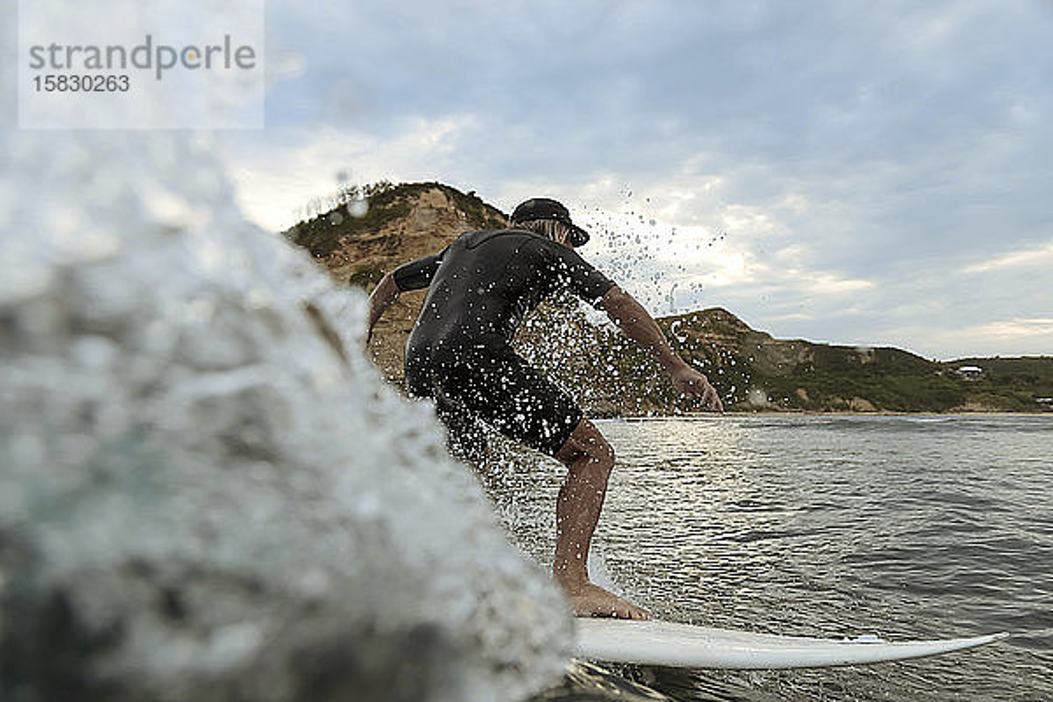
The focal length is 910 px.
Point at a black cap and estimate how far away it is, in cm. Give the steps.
Location: (550, 213)
Endpoints: (520, 204), (587, 234)
Span in pixels = sqrt((587 - 520)^2 + (234 - 204)^2) = 73 px
Actual span: about 22.7 cm
Distance from the camera = focal length * actual span / span in pixels = 910 * 22.7 / 73 = 283.0 cm
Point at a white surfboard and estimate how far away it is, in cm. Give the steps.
Location: (743, 646)
Endpoints: (578, 643), (1006, 636)
Span in pixels = sqrt((1006 - 578)^2 + (643 - 636)^2) = 428 px
Actual span: about 99.0 cm
Distance from the camera = focal length * actual span / span in pixels = 910 * 99.0 / 428 = 210.5 cm
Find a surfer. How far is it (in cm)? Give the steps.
Location: (508, 381)
Endpoints: (469, 234), (627, 616)
Span in pixels = sqrt((627 - 469)^2 + (616 - 234)^2) = 413 px
Actual span: about 112.7 cm
Distance from the camera = focal length * actual span / span in pixels = 910 * 112.7 / 413 = 248.3 cm
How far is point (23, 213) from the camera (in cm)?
91.3
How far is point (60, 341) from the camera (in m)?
0.895
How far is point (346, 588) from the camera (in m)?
0.941
